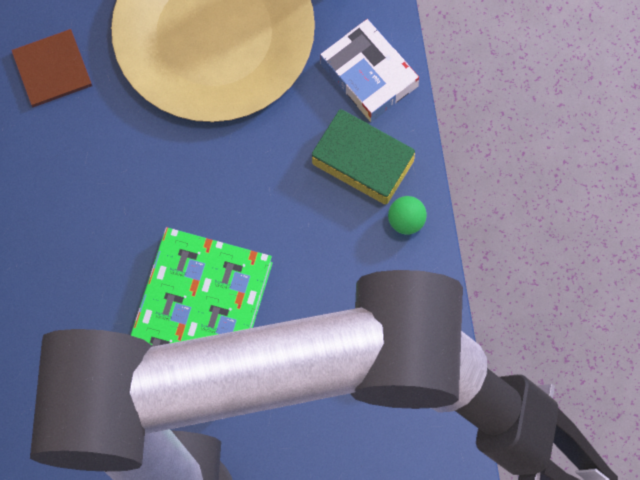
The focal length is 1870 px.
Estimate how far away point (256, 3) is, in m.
2.18
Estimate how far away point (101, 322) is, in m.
2.08
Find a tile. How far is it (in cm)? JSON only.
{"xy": [51, 68], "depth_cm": 215.6}
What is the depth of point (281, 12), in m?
2.17
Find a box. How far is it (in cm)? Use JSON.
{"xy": [369, 70], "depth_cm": 212.8}
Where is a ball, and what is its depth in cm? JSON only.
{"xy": [407, 215], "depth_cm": 206.4}
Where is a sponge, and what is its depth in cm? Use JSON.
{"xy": [363, 156], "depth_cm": 209.3}
